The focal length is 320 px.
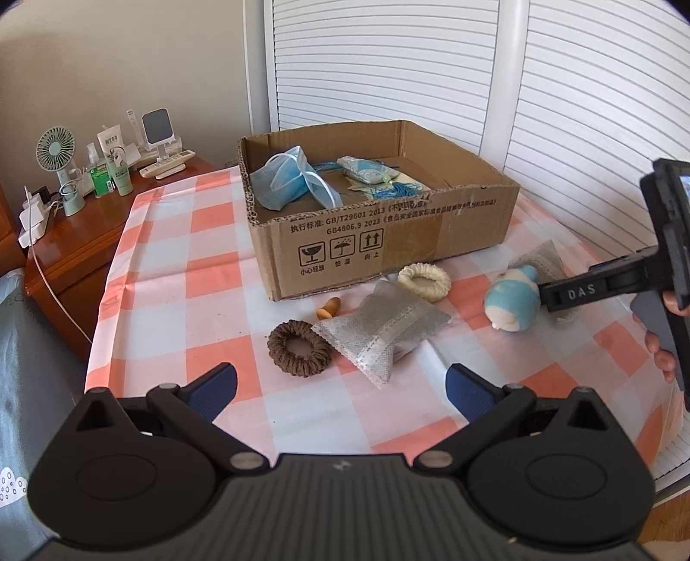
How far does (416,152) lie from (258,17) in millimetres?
769

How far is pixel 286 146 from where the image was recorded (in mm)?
401

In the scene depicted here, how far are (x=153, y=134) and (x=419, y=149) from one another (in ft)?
1.832

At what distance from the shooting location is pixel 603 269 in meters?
0.166

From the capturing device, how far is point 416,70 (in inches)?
20.39

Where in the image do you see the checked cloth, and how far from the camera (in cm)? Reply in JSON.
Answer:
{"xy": [173, 302], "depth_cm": 25.7}

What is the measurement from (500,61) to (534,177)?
197 mm

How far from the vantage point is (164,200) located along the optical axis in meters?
0.399

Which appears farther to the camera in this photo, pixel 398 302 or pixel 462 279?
pixel 462 279

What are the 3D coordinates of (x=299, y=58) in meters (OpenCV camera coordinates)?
(-0.118, -0.632, 0.718)

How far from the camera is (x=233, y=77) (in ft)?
2.612

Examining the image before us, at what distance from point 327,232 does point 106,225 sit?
0.490 m

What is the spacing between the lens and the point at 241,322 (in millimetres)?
247

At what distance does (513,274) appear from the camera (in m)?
0.222

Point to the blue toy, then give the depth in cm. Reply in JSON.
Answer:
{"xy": [513, 304], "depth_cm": 20.7}

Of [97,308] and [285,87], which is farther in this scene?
[285,87]

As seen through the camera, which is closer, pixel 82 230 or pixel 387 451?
pixel 387 451

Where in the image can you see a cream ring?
(425, 281)

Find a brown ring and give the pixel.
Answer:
(299, 348)

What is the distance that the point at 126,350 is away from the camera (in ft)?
0.713

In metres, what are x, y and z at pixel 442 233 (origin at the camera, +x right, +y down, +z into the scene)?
(0.087, -0.047, 0.267)
